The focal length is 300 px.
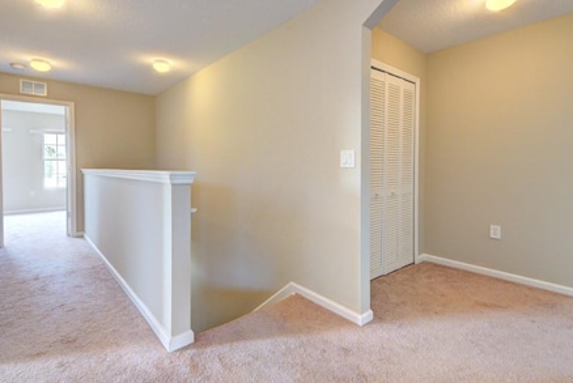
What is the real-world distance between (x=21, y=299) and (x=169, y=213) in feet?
5.68

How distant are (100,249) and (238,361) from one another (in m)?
2.69

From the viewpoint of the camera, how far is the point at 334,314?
2.26 metres

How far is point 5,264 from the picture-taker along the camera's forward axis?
10.8 ft

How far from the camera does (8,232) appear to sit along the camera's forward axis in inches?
192

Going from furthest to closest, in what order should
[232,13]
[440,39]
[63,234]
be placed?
1. [63,234]
2. [440,39]
3. [232,13]

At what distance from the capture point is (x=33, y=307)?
2.31 meters

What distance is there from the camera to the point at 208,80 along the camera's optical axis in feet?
12.0

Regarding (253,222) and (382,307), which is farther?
(253,222)

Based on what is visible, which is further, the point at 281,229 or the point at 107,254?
the point at 107,254

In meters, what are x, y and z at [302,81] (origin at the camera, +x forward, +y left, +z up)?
(2.38, -0.13, 0.90)

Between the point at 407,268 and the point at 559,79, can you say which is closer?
the point at 559,79

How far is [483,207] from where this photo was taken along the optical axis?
303 centimetres

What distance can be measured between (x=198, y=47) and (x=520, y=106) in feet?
10.2

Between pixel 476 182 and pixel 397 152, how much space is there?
83 cm

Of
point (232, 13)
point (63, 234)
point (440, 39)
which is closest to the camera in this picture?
point (232, 13)

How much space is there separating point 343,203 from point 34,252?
12.8 ft

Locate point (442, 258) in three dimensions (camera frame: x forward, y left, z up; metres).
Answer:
(3.35, -1.63, -0.67)

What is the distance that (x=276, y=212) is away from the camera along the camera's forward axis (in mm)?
2777

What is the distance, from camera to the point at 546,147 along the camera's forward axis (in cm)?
262

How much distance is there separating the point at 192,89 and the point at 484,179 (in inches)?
140

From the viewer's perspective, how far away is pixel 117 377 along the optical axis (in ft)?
5.20

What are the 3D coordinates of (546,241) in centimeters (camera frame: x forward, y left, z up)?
(270, -217, -39)
